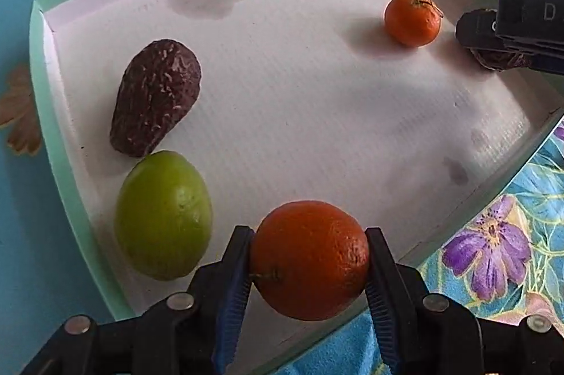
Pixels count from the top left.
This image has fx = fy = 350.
> Would shifting the small tangerine at [413, 20] to the left, in the camera's view, reduce its clearance from the green fruit at [164, 215]?
Yes
> After the orange at [309, 260] and the dark avocado-like fruit at [156, 96] trade places, the orange at [309, 260] ends up on which side of where it started in the image, left or right?
Left
> Turn this picture upside down. Is the orange at [309, 260] then on the left or right of the green fruit at [164, 215]?
Left
> Counting pixel rows from the top of the image, which of the dark avocado-like fruit at [156, 96] or the green fruit at [164, 215] has the lower row index?
The dark avocado-like fruit
> If you index the photo as a matrix with rows counted from the top, does the dark avocado-like fruit at [156, 96] sit in an earlier row than the orange at [309, 260]?
Yes
> From the camera's view, to catch the small tangerine at [413, 20] before it topples sideways into the dark avocado-like fruit at [156, 96], put the support on its right or left side?
Left
